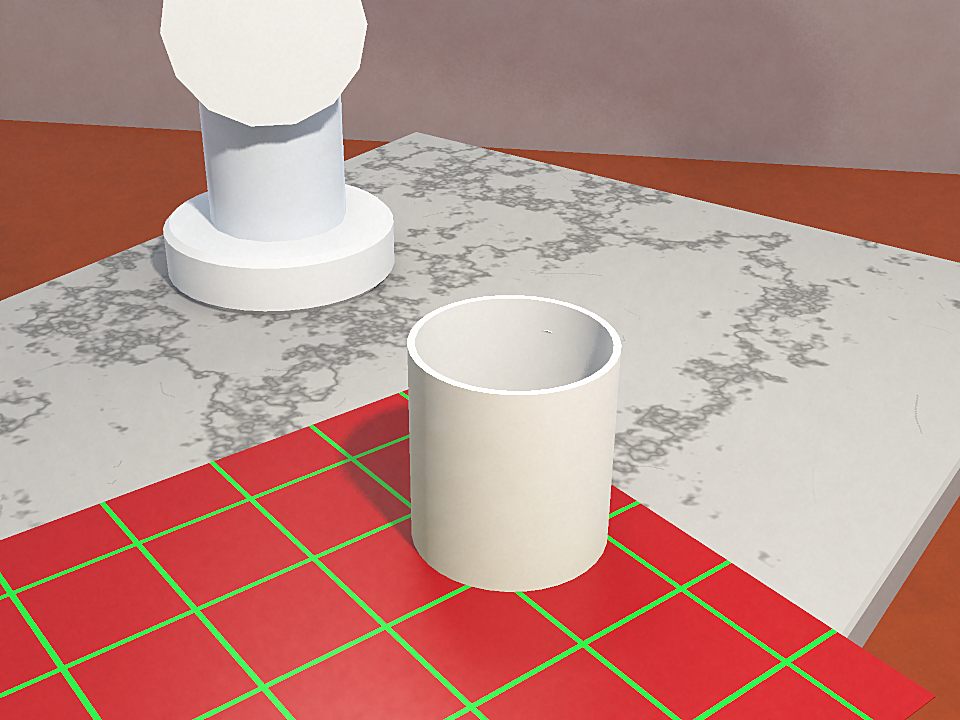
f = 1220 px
So how far away from us is point (539, 552) in this picture? Tell me briefly.
The depth is 48.4 centimeters.
Can you tell me which is farther away, the mug located at (511, 451) or point (268, 133)? Tell me briefly.
Point (268, 133) is more distant.
How much more distant from the viewpoint is point (954, 72) than point (36, 689)? Tell me briefly.
Roughly 301.6 centimeters farther from the camera.
What distance is there between point (268, 133) and point (301, 302)? Tell me briefly.
Just about 9.8 centimeters.
Is it point (245, 210) or point (183, 117) that's farther from the camera? Tell me briefly.
Point (183, 117) lies farther out.
does the camera sit more than 100 centimeters from point (301, 302)
No
